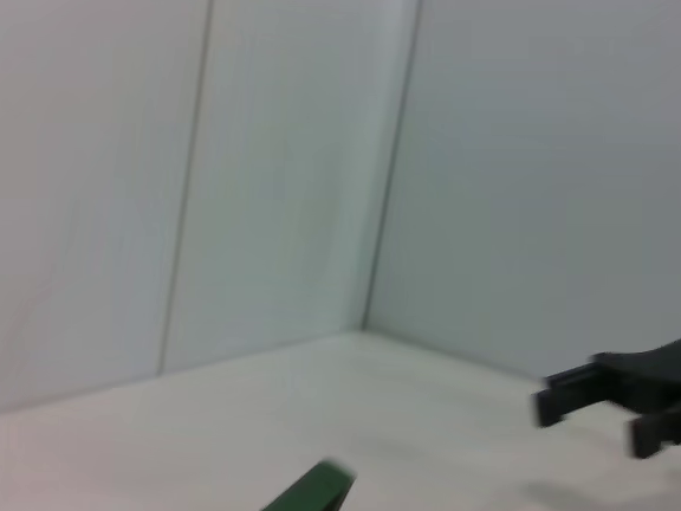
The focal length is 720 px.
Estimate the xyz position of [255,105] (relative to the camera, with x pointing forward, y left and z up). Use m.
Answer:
(0.648, 0.076, 0.135)

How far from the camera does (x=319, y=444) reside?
0.56 metres

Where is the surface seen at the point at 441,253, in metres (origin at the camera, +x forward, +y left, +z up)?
(0.883, -0.124, 0.002)

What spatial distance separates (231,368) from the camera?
0.70 metres

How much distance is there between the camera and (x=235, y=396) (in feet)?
2.06

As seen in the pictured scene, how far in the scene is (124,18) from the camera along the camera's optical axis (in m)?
0.50

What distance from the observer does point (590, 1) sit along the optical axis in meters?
0.80

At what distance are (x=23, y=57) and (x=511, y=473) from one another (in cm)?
46.0

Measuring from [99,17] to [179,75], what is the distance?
3.30 inches

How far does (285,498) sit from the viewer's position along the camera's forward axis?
28.5 cm

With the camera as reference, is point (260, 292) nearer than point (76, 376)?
No

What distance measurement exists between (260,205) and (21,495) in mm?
351

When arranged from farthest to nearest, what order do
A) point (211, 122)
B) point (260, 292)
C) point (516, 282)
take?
1. point (516, 282)
2. point (260, 292)
3. point (211, 122)

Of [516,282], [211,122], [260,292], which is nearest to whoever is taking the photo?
[211,122]

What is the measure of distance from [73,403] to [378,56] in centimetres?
50.8

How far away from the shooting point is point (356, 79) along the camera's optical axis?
2.611 ft

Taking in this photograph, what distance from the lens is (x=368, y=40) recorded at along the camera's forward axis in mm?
802

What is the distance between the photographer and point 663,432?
418 millimetres

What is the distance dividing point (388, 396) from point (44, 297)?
0.35m

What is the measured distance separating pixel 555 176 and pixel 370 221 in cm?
22.5

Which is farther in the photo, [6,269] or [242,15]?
[242,15]

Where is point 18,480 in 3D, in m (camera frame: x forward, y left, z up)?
(0.420, 0.187, -0.131)

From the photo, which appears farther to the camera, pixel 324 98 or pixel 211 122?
pixel 324 98
